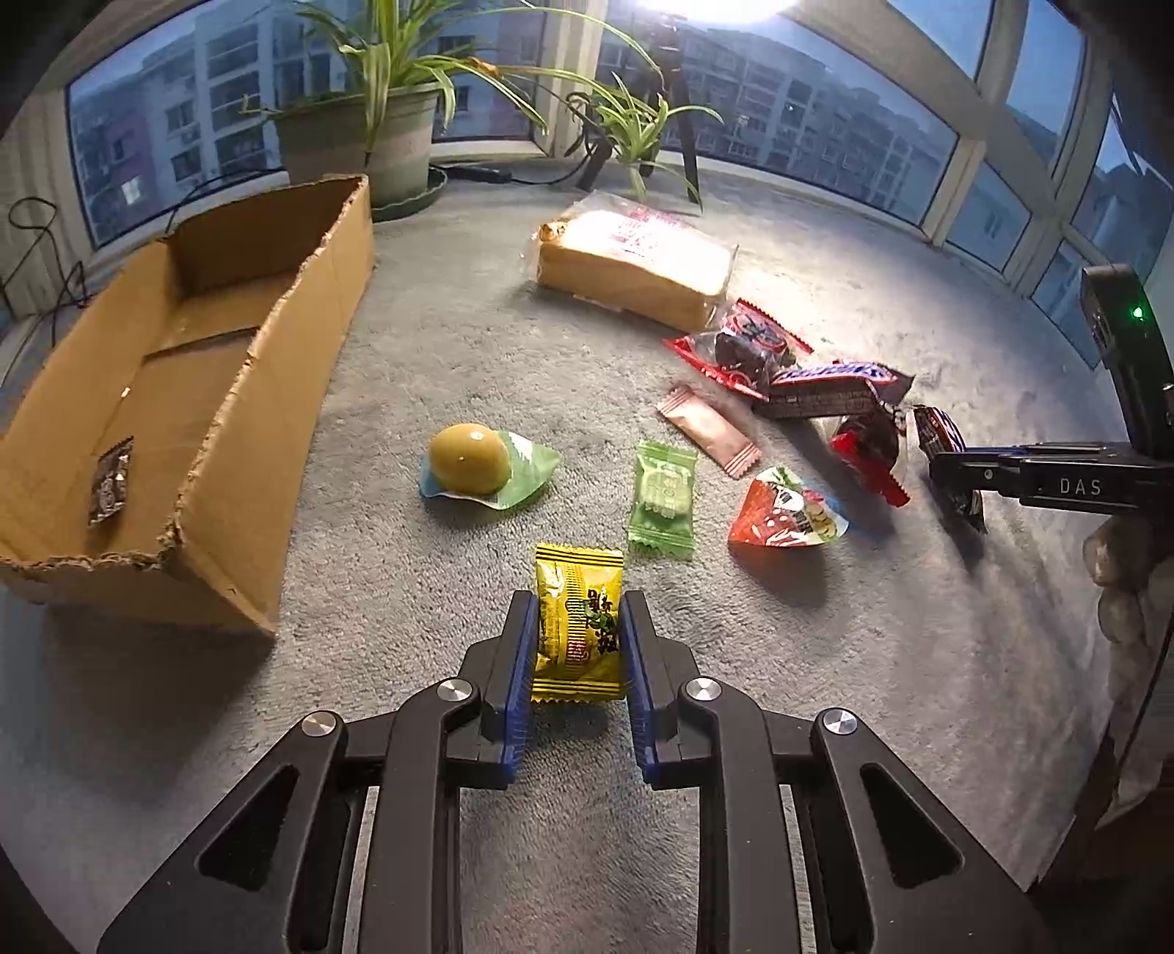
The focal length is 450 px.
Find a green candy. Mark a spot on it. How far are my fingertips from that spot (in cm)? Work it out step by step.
Where the fingertips would meet: pixel (578, 605), depth: about 13.1 cm
Green candy: pixel (660, 500), depth: about 16.7 cm
Ahead = object depth - fingertip depth = 16.7 - 13.1 = 3.6 cm
Right of the fingertips: about 3.0 cm
Down from the fingertips: about -3.0 cm
Distance = sqrt(ahead^2 + right^2 + down^2) = sqrt(3.6^2 + 3.0^2 + (-3.0)^2) = 5.6 cm
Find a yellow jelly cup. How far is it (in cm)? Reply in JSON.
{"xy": [469, 459], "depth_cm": 15.2}
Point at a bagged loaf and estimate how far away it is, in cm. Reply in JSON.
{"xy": [638, 265], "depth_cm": 22.5}
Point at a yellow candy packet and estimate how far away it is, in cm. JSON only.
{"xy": [576, 639], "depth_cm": 11.6}
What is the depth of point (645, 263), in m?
0.226
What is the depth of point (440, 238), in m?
0.283
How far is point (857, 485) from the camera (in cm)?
19.4
